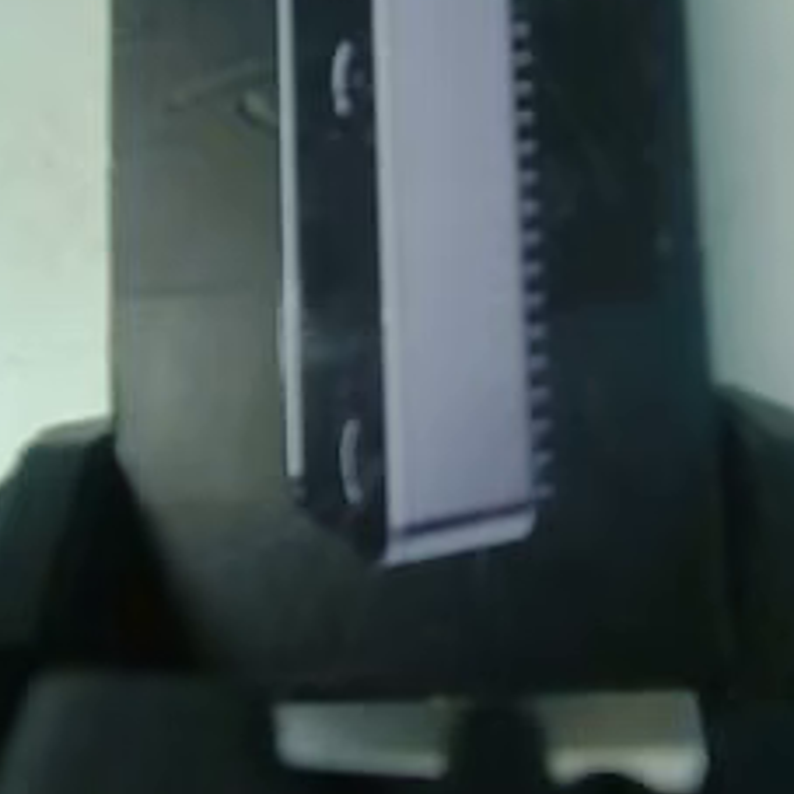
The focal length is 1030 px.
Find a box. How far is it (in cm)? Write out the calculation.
Position in the image: (410, 337)
Edges: (114, 186), (691, 163)
Apparent size = sqrt((691 - 114)^2 + (186 - 163)^2) = 577 px
Real size: about 5.6 cm
Depth = focal length * real size / apparent size = 1030 * 5.6 / 577 = 10.0 cm
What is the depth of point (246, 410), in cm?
9.5
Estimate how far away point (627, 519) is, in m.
0.092
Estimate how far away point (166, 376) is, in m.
0.097
